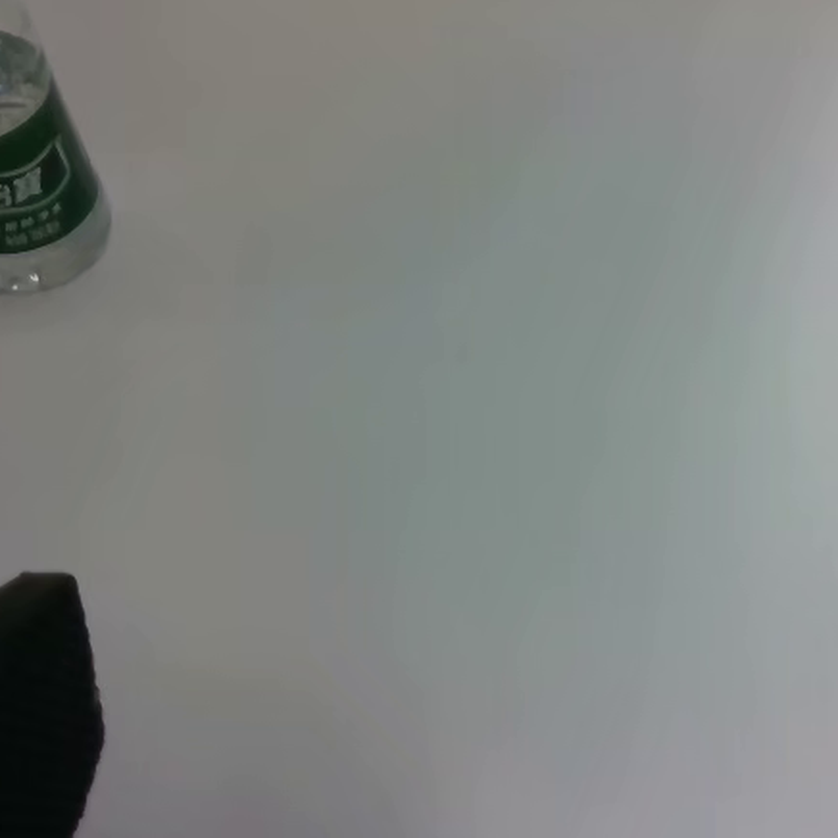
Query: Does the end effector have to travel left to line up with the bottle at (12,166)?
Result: yes
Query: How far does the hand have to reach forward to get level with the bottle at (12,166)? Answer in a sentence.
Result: The remaining forward travel before the fingers are even with the bottle at (12,166) is 0.284 m.
